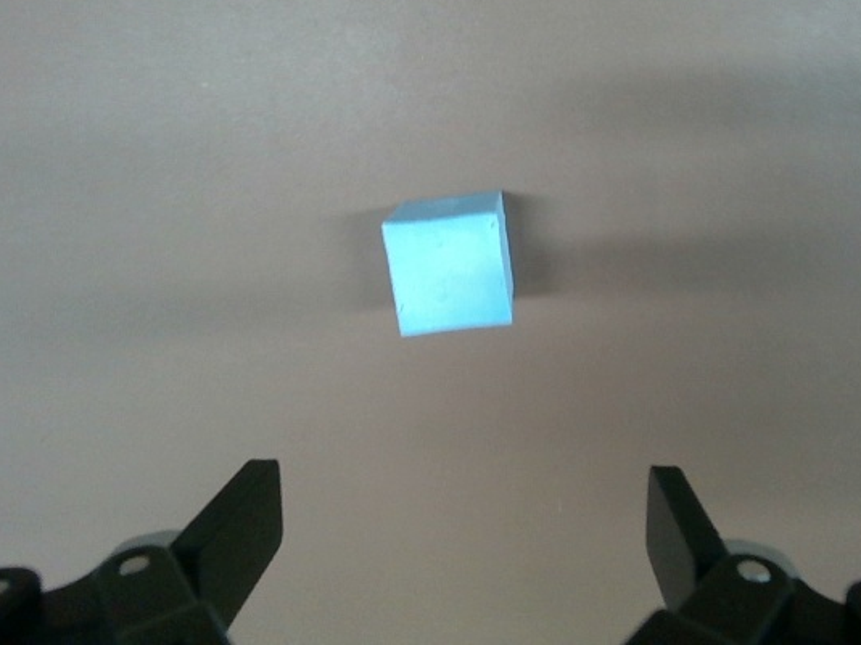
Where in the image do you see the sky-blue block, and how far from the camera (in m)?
<448, 264>, 0.315 m
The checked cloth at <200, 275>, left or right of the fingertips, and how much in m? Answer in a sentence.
I can't spot any checked cloth.
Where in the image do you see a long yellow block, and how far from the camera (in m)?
I can't find the long yellow block in this picture.
